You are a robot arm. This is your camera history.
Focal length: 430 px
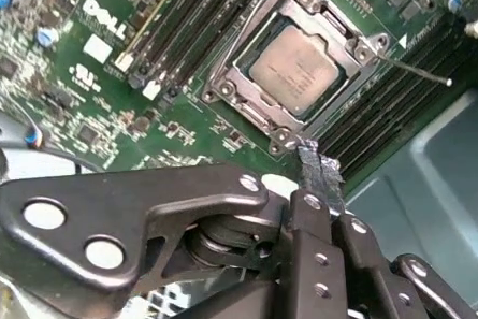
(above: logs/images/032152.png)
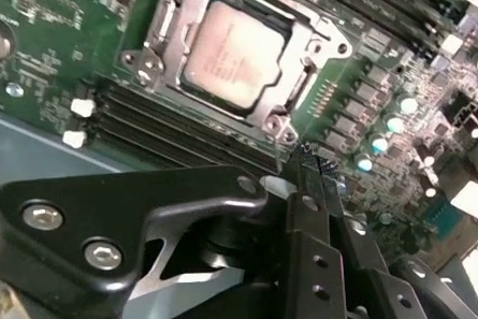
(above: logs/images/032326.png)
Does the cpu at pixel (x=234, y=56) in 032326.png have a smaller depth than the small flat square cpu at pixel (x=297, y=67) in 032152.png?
yes
